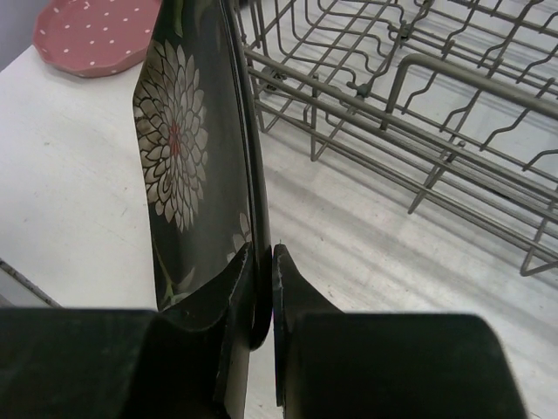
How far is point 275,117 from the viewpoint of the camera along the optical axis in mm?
413

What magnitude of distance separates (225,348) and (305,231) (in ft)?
0.953

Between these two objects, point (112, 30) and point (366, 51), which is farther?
point (112, 30)

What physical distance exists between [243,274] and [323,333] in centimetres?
7.3

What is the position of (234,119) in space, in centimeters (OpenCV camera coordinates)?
(-2.1, -4.4, 15.7)

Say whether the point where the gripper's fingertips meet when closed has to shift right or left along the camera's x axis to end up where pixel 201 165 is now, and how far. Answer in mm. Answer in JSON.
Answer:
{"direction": "left", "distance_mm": 39}

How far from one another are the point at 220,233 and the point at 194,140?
0.196 ft

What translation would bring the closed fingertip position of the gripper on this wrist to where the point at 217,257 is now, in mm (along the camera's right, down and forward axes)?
(-28, 7, 39)

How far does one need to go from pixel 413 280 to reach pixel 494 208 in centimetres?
11.9

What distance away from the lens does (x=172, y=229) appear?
24.9cm

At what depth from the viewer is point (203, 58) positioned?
17.6 cm

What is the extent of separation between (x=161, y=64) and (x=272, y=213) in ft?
0.628

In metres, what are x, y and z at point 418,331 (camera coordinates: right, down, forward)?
(0.013, 0.011, 0.033)

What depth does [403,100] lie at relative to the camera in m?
0.401

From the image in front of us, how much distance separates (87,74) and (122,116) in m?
0.087

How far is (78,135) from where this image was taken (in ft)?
1.413

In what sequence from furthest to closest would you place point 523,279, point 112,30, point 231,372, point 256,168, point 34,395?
point 112,30, point 523,279, point 256,168, point 231,372, point 34,395

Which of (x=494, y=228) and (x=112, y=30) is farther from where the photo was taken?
(x=112, y=30)

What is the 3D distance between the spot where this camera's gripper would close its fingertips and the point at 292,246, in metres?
0.209

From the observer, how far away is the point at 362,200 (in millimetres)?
371

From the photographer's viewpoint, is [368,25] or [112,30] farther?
[112,30]

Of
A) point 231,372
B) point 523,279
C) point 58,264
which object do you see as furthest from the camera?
point 58,264

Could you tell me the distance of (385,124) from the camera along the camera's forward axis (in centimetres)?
23.8

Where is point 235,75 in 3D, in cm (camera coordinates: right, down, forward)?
(-1.9, -6.2, 15.1)

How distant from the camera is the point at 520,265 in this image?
0.334 meters

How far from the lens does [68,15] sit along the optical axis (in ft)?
1.667

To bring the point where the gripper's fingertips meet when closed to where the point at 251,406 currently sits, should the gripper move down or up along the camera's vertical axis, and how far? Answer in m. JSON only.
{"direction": "down", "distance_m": 0.155}
